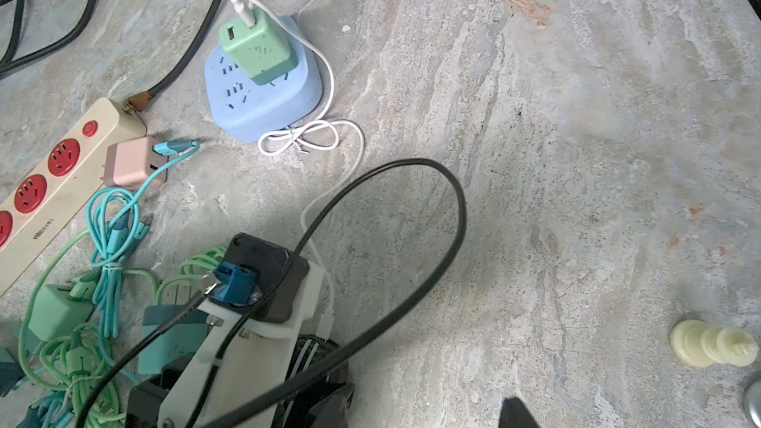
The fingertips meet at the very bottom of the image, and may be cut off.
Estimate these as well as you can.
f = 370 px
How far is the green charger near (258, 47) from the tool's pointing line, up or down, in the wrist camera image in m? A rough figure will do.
up 0.06

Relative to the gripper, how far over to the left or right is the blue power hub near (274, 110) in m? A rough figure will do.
left 0.13

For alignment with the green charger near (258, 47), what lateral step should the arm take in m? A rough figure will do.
left 0.13

